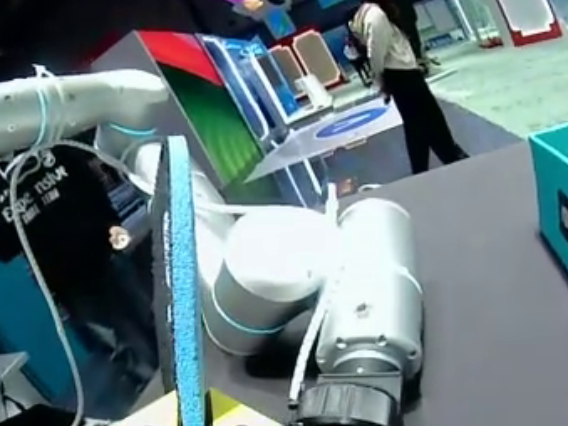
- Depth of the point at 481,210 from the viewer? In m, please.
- Close to 0.552 meters.
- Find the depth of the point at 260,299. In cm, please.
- I'd estimate 32.0 centimeters.
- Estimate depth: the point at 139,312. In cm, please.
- 151.6 centimeters.
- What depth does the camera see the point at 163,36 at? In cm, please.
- I'd say 520.0 centimeters.
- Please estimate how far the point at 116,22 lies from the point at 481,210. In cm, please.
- 736.0 centimeters or so.
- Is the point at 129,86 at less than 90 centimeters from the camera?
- Yep
